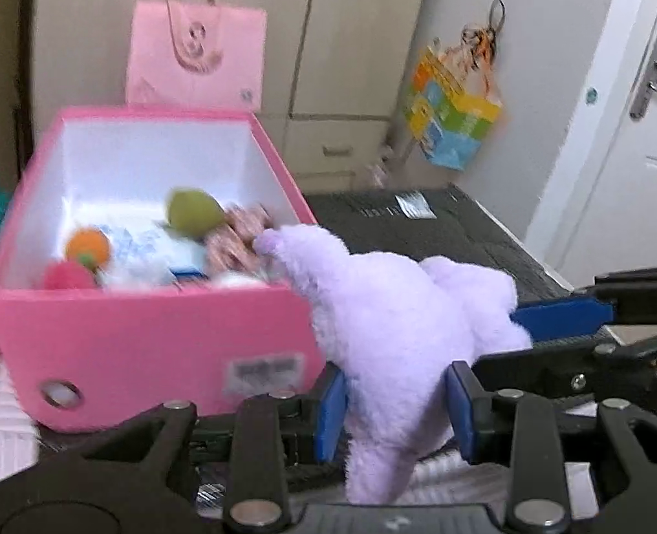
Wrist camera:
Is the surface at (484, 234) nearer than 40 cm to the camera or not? Nope.
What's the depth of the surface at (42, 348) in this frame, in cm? About 22.2 cm.
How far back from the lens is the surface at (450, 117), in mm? About 1032 mm.
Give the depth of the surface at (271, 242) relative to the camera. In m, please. About 0.169 m.
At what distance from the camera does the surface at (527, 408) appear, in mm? About 94 mm.
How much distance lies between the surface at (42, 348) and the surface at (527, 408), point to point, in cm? About 23.4 cm.
